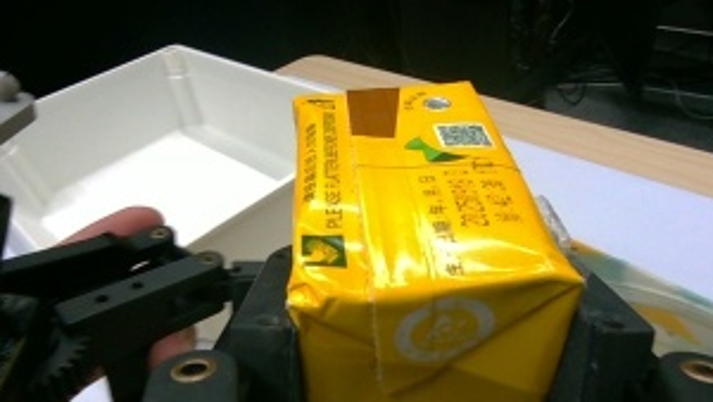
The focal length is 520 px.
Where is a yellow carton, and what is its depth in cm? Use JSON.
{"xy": [436, 284], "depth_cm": 7.2}
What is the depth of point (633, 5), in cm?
158.0
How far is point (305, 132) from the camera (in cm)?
10.1
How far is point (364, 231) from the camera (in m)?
0.080
